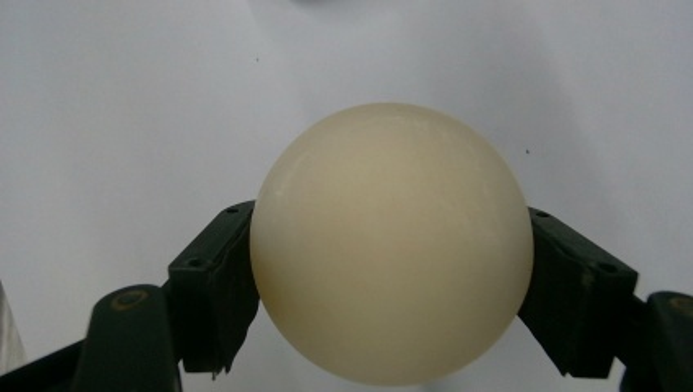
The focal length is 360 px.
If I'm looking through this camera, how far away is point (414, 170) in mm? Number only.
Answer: 67
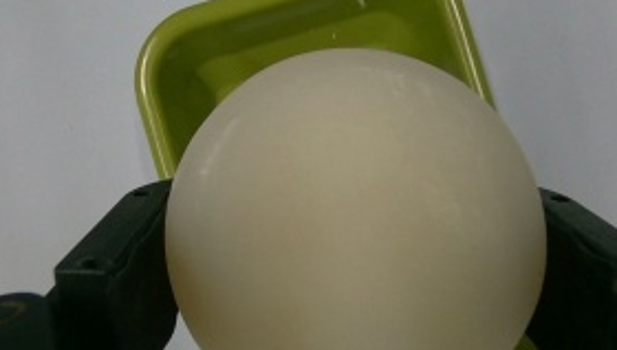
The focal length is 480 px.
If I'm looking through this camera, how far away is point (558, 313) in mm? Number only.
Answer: 79
